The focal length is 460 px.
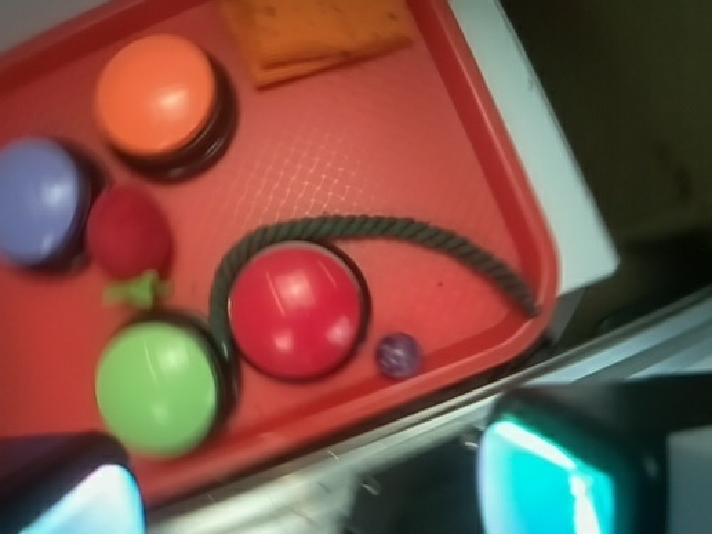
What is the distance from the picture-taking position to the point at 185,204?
28.0 centimetres

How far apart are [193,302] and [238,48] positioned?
0.544 feet

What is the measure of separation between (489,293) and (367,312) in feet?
0.251

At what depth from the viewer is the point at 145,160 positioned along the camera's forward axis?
261 mm

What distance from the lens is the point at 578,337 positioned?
0.283 m

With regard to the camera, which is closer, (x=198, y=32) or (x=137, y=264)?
(x=137, y=264)

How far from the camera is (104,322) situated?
272mm

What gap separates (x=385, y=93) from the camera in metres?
0.294

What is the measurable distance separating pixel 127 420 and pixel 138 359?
0.035 meters

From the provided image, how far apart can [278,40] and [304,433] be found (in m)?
0.232

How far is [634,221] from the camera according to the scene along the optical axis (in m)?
0.339

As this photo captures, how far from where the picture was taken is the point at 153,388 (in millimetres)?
239

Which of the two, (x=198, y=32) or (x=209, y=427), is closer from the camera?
(x=209, y=427)

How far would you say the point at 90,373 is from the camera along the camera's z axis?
0.879 feet

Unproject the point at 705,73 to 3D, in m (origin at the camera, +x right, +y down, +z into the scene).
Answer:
(0.202, -0.112, 0.262)

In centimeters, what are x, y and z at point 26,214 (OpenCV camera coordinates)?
(-19.1, -3.2, 24.5)

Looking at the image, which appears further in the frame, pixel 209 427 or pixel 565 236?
pixel 565 236

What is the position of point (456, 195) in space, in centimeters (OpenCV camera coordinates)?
(6.1, -4.4, 28.9)

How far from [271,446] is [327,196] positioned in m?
0.155

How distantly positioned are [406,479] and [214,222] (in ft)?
0.617

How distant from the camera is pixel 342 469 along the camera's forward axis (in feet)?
0.837
